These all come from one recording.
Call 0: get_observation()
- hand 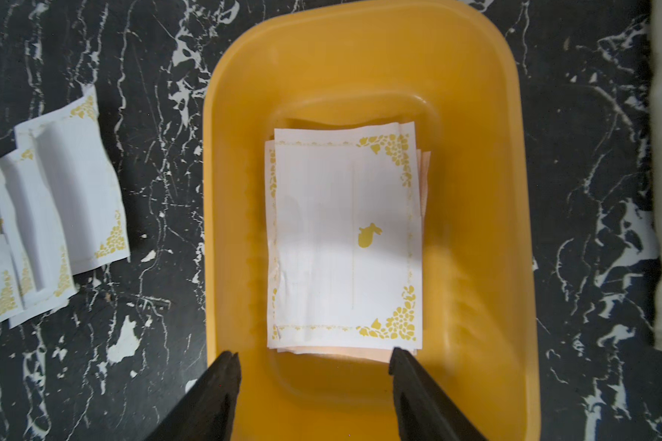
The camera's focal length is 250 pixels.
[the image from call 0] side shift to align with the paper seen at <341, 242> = right 0.6in
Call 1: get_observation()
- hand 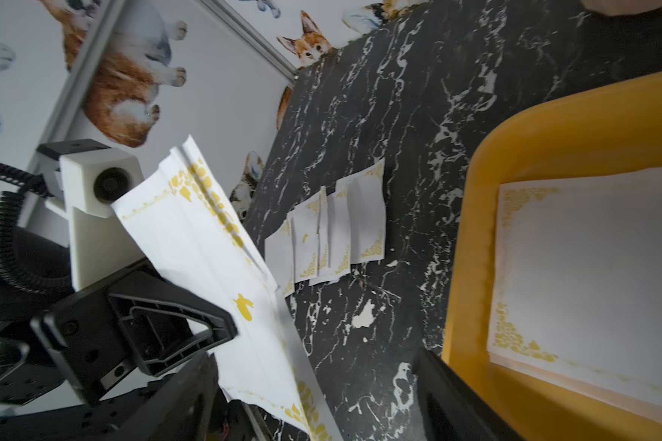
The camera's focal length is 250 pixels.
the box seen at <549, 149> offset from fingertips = right 7.9in, up 1.7in and forward 6.2in
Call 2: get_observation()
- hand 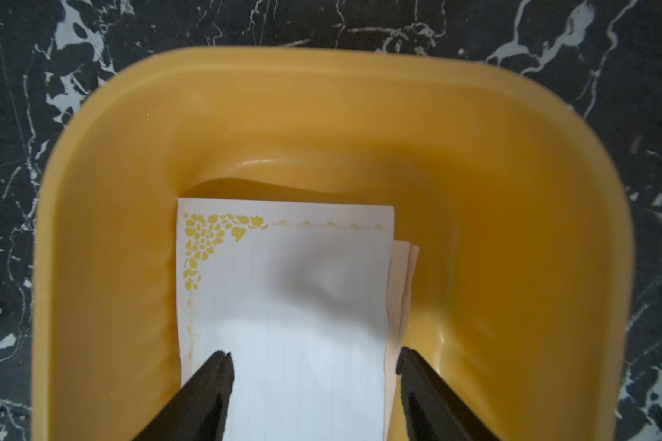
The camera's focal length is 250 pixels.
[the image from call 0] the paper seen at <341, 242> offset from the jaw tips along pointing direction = 3.3in
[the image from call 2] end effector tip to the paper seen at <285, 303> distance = 1.1in
